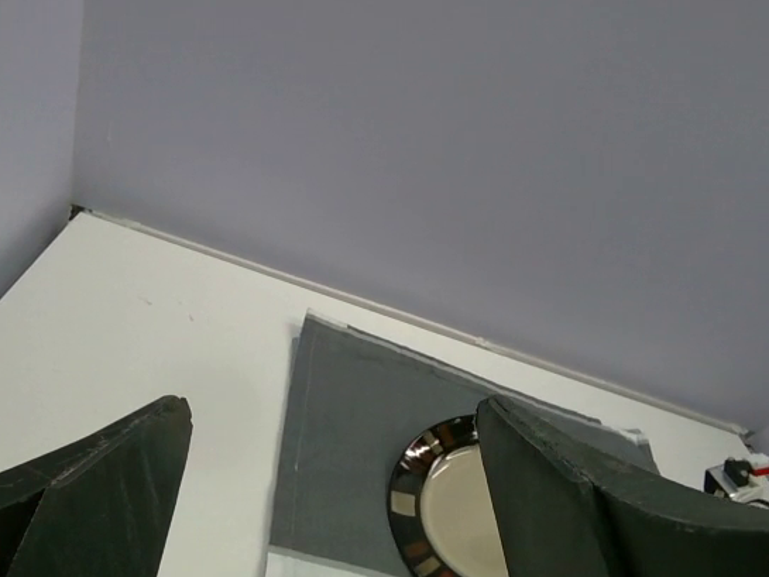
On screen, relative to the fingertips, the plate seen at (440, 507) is lower.
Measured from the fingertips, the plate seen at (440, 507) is 44.6cm away.
